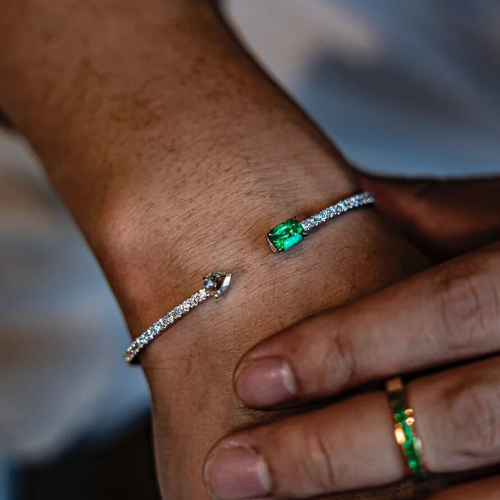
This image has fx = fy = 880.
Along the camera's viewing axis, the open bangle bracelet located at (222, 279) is 0.18 meters out.
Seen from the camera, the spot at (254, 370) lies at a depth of 0.17 meters.
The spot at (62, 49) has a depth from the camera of 0.21 meters.
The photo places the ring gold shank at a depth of 0.17 meters.
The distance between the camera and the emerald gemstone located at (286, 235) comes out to 0.18 meters.
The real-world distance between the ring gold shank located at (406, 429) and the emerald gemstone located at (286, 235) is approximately 0.05 meters.
